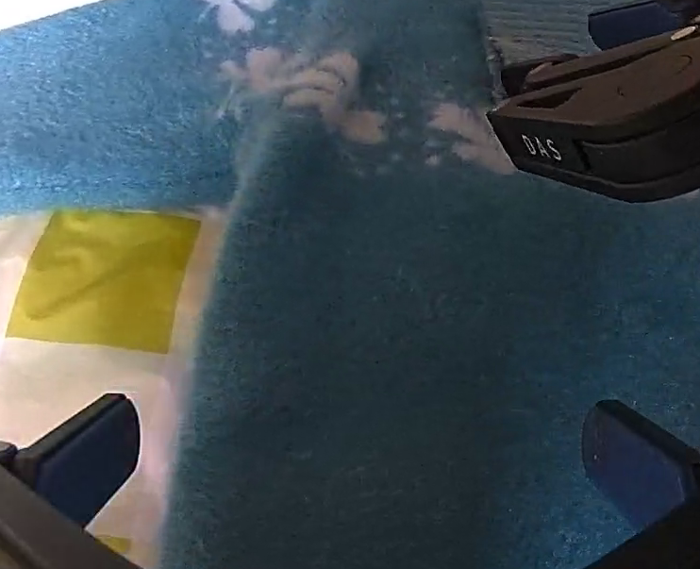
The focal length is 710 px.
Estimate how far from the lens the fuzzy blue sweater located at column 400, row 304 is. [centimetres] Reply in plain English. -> The fuzzy blue sweater located at column 400, row 304 sits 18.4 cm from the camera.
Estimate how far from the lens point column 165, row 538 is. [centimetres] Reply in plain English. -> Point column 165, row 538 sits 15.0 cm from the camera.
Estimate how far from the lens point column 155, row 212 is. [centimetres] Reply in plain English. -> Point column 155, row 212 sits 21.3 cm from the camera.
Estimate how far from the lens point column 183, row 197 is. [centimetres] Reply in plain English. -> Point column 183, row 197 sits 21.7 cm from the camera.
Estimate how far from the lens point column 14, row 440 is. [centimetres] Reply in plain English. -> Point column 14, row 440 sits 16.6 cm from the camera.
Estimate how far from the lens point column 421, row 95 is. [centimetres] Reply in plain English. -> Point column 421, row 95 sits 24.5 cm from the camera.
